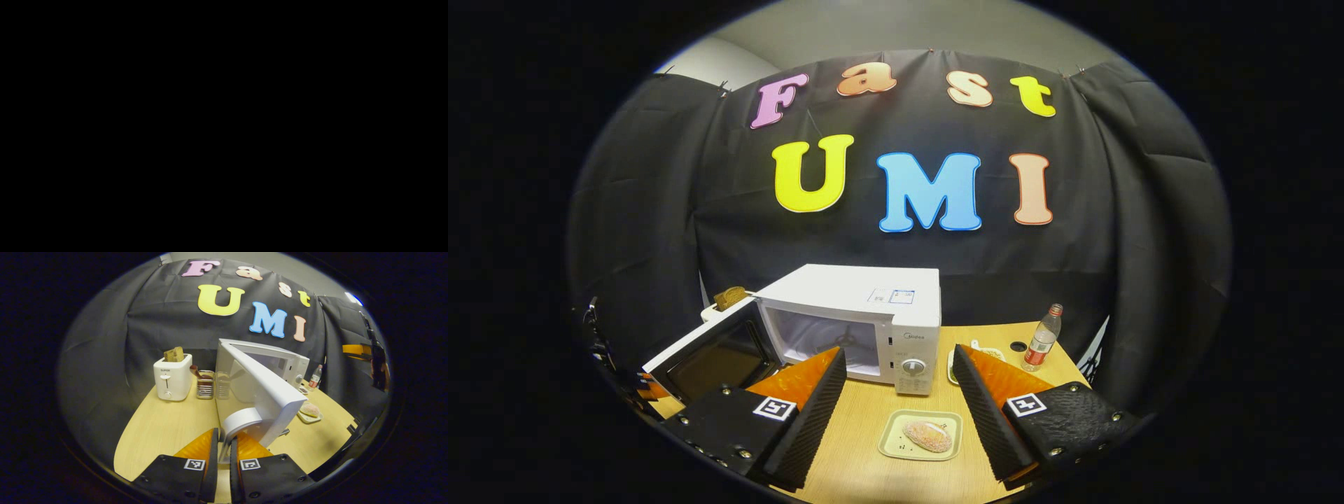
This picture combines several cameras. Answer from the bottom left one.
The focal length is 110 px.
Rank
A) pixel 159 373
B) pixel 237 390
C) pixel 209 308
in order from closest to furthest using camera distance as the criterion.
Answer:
pixel 237 390 → pixel 159 373 → pixel 209 308

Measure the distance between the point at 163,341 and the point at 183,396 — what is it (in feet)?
1.530

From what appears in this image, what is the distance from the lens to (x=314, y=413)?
0.400 meters

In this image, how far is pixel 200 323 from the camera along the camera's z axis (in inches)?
25.02

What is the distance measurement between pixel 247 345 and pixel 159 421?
443 millimetres

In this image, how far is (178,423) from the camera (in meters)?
0.333

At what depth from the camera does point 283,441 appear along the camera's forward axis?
0.286m

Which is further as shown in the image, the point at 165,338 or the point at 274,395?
the point at 165,338

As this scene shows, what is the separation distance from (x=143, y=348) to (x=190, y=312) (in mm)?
413

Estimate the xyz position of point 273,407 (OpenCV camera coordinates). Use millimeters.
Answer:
(44, 26, 92)

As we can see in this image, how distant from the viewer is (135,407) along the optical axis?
69.9cm

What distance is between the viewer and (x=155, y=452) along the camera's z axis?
0.199 meters

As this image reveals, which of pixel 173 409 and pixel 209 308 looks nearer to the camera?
pixel 173 409

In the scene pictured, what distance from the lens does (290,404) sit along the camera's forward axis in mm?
81

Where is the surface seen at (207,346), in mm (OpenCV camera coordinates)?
(-110, -264, 720)

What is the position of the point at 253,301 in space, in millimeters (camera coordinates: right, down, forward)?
(222, -681, 621)

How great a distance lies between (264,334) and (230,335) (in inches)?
10.79

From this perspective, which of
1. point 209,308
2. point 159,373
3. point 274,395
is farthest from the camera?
point 209,308

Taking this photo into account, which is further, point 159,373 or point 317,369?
point 317,369

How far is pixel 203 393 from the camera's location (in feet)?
1.566

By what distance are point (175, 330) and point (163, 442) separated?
0.694 m

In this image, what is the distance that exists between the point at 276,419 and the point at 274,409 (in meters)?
0.010

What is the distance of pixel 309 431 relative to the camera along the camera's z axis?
31.2cm
